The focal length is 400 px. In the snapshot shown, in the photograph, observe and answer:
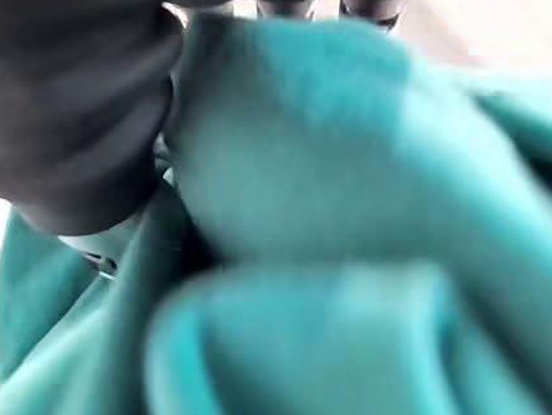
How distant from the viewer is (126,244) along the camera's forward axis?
0.090 metres

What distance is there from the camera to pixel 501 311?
0.244ft

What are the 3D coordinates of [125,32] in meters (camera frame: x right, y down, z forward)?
(-0.024, -0.027, 0.063)

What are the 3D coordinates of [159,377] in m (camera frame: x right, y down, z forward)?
(-0.021, 0.030, 0.071)

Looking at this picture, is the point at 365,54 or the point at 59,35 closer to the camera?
the point at 59,35

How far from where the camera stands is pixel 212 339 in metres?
0.075

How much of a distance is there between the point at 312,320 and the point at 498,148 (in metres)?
0.048

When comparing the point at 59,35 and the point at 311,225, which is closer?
the point at 59,35

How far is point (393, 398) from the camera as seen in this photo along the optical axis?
66 mm

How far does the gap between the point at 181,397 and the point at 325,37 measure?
0.076m

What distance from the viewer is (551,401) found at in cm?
7.0

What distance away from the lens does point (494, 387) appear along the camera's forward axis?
0.070 metres

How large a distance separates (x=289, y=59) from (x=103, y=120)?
3.9 centimetres

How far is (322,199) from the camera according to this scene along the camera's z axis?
0.265 feet

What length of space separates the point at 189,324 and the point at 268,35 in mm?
61

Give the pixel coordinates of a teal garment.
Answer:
(366, 278)

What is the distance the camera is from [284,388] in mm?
71
